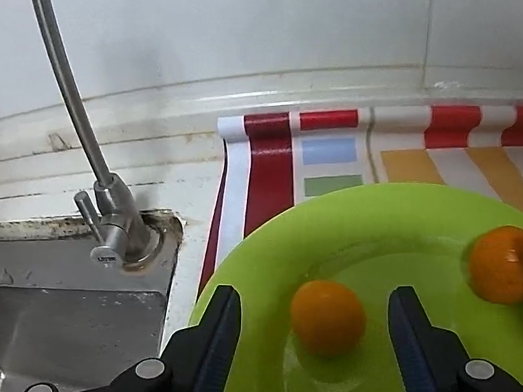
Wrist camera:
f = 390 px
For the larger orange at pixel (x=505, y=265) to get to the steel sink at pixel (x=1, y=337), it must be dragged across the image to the left.
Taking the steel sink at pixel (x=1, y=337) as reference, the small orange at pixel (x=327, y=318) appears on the right side in the photo.
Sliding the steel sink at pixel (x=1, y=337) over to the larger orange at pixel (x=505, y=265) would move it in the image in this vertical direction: up.
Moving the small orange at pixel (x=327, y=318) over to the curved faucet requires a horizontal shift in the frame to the left.
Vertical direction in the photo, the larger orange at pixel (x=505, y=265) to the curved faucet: up.
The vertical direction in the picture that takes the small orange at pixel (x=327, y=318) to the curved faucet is up.
